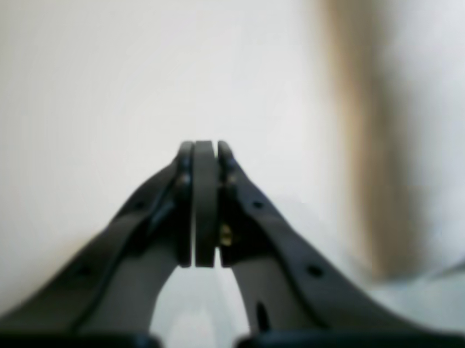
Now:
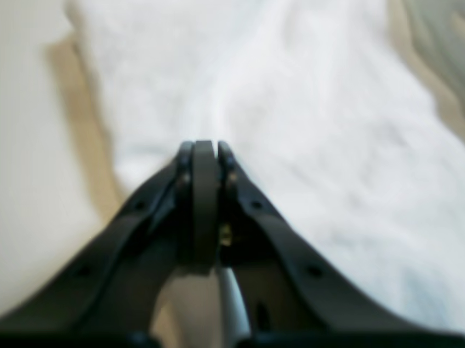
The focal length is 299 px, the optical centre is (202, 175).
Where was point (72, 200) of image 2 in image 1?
[237, 88]
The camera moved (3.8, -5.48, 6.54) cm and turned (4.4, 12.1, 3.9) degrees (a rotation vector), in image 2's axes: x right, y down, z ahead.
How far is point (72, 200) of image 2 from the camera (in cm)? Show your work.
In image 1: (237, 88)
Lens distortion: small
Without the rotation = (237, 88) rotated by (-4.4, -12.1, -3.9) degrees = (168, 113)
Disparity in x = 168 - 72 = 96 px
Pixels from centre = 168 - 202 = -34 px
Depth = (focal length * move right - pixels from centre * move ahead) / disparity = (299 * 3.8 - (-34) * 6.54) / 96 = (1136.2 - (-222.36)) / 96 = 1358.56 / 96 = 14.2 cm
